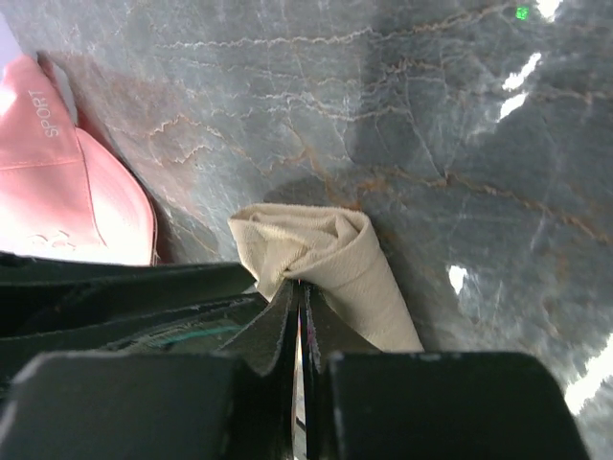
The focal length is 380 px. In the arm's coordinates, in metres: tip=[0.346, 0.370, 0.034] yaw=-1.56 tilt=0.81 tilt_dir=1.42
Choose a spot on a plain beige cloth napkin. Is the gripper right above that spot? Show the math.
Plain beige cloth napkin: at (324, 246)
Going straight down, the gripper lands at: (335, 256)
Gap right in the picture ≈ 0.009 m, after correcting for the viewing angle (in raw pixels, the point is left of the landing spot)
Gap up in the picture ≈ 0.026 m
Picture right, in the arm's axes = (cos(yaw), sin(yaw)) = (cos(-1.56), sin(-1.56)) = (0.011, -1.000)
Picture up, in the arm's axes = (-sin(yaw), cos(yaw)) = (1.000, 0.011)
Move = gap right · picture right + gap up · picture up = 0.009 · (0.011, -1.000) + 0.026 · (1.000, 0.011) = (0.026, -0.009) m
Target = tip + move = (0.346, 0.370) + (0.026, -0.009) = (0.372, 0.361) m
Distance to move = √(0.026² + (-0.009)²) = 0.028 m
Lined up (within 0.02 m)? 0.028 ≥ 0.02, so no
